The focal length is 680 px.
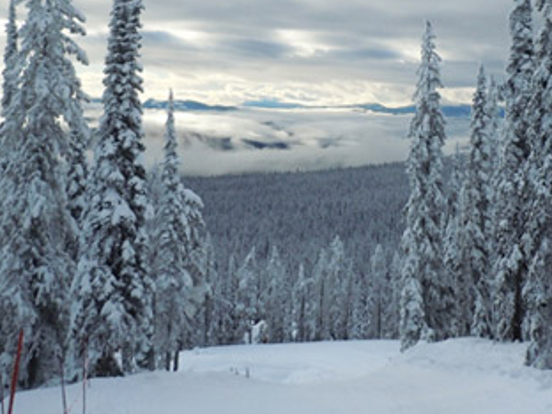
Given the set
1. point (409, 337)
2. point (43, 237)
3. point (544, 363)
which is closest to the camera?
point (544, 363)

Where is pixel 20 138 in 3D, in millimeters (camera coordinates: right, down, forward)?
(-10928, -3031, 30214)

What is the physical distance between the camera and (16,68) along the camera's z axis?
29.9 metres

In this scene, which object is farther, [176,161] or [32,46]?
[176,161]

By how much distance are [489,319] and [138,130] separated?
84.2 ft

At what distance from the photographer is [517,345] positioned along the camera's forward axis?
31.6 m

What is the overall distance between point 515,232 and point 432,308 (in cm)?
1260

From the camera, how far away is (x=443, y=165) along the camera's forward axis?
137 ft

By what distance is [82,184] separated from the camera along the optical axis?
37.7 meters

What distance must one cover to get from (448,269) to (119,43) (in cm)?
2524

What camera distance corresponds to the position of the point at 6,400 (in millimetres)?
28911

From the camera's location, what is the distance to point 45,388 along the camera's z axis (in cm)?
3022

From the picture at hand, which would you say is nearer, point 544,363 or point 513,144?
point 544,363

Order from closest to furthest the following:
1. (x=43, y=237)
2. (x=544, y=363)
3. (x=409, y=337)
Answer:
1. (x=544, y=363)
2. (x=43, y=237)
3. (x=409, y=337)

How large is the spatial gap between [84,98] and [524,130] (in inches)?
804

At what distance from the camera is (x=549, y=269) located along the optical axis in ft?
82.5

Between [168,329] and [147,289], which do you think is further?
[168,329]

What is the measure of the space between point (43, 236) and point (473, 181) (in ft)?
87.6

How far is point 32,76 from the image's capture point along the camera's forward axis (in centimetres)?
2972

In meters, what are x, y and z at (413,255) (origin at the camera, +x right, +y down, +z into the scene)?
(8.43, 2.90, 42.06)

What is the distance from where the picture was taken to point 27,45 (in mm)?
29403

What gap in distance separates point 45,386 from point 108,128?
11.4m

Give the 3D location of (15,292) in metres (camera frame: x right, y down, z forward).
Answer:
(-10.73, 3.40, 30.08)
